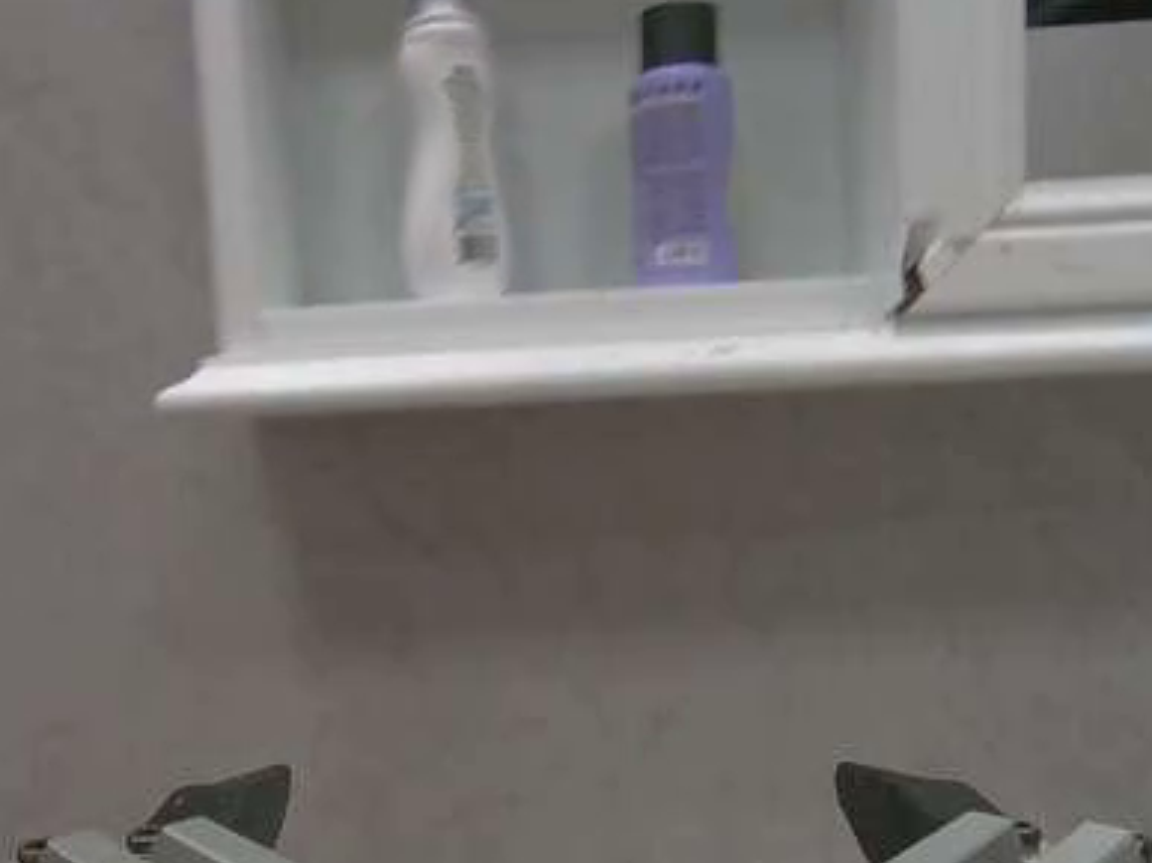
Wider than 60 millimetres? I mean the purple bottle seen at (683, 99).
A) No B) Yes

A

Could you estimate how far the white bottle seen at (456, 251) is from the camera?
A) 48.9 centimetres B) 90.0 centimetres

A

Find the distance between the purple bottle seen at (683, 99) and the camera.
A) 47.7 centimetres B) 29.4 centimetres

A

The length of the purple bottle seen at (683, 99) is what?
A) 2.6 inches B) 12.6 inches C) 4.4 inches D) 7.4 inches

C

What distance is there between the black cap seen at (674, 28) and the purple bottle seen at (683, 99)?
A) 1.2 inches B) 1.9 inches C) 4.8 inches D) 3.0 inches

A

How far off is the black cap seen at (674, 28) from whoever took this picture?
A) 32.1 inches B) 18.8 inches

B

